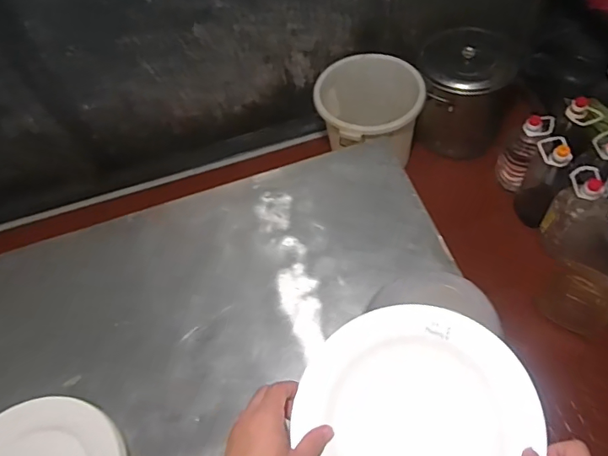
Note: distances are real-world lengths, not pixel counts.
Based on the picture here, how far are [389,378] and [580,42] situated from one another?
1.841m

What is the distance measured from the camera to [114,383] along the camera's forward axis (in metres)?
0.822

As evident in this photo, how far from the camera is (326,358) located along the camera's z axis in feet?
1.912

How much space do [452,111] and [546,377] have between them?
1019 millimetres

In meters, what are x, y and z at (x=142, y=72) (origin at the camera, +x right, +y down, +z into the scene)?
(-0.550, -0.536, 1.806)

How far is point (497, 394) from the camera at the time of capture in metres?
0.537

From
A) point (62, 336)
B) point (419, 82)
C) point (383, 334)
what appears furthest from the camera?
point (419, 82)

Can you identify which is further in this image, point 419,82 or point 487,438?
point 419,82

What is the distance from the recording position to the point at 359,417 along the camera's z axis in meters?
0.559

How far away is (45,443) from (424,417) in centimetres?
55.9

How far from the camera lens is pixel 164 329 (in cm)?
85.5

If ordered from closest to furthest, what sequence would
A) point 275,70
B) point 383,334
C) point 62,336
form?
point 383,334
point 62,336
point 275,70

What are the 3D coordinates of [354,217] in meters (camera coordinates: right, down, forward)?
(0.100, -0.017, 0.918)

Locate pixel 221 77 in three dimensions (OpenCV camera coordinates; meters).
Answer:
(-0.295, -0.556, 1.902)

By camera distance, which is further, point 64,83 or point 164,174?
point 164,174

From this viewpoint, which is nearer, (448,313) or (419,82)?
(448,313)

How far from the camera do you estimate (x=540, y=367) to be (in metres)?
1.687

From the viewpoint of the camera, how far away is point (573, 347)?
1633 mm

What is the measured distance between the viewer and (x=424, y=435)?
0.541 meters

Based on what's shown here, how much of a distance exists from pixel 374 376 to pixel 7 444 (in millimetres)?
557

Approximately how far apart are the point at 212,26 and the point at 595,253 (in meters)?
1.463

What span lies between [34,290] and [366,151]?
26.12 inches

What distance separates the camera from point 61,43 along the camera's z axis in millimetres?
1697
